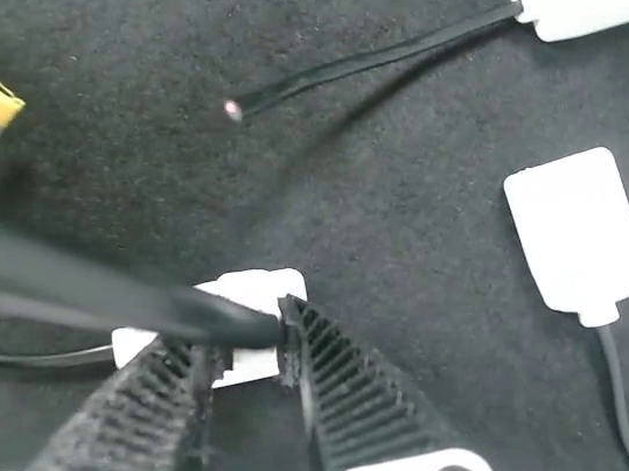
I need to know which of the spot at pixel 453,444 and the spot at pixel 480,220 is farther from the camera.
The spot at pixel 480,220

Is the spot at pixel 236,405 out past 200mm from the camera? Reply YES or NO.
NO

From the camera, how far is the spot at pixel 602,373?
186mm

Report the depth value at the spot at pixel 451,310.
180mm

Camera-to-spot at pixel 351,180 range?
181mm

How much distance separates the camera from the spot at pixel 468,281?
183mm

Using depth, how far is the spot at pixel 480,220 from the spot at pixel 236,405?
103mm

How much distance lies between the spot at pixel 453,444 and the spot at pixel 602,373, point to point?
127mm

